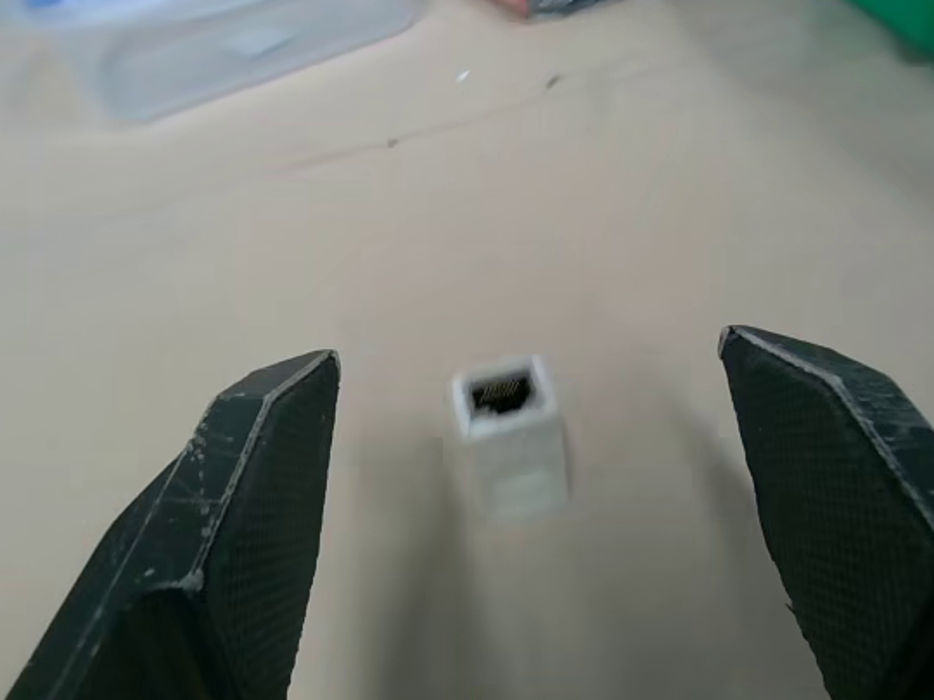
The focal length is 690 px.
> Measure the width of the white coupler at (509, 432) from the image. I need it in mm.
Looks like 18 millimeters.
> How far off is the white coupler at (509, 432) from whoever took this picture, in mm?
That's 121 millimeters.
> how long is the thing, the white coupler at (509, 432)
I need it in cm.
3.0 centimeters, roughly.
